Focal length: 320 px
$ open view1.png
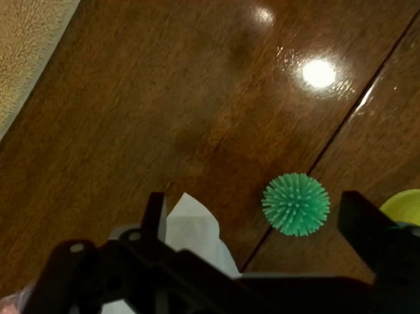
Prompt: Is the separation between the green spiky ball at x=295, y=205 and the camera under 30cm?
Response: Yes.

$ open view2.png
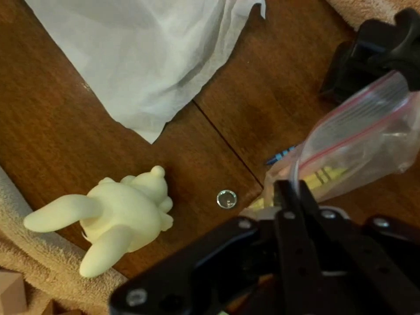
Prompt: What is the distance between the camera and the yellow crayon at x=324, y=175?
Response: Approx. 16.9cm.

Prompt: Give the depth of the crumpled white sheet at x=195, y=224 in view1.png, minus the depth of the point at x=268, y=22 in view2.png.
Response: -5.9cm.

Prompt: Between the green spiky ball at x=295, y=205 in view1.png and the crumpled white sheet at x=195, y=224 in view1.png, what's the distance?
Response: Approx. 6.8cm.

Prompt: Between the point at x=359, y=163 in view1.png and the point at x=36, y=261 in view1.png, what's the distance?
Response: Approx. 22.9cm.

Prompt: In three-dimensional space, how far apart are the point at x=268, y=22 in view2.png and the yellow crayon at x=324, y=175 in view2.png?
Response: Approx. 16.6cm.

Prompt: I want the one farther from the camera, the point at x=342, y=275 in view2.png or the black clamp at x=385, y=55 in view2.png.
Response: The black clamp at x=385, y=55 in view2.png.

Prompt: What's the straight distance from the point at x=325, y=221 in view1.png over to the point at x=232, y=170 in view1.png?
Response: Approx. 7.0cm.

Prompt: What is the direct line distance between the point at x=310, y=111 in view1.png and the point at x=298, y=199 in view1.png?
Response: Approx. 6.2cm.

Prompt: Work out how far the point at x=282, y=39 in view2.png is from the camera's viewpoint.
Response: Approx. 27.6cm.

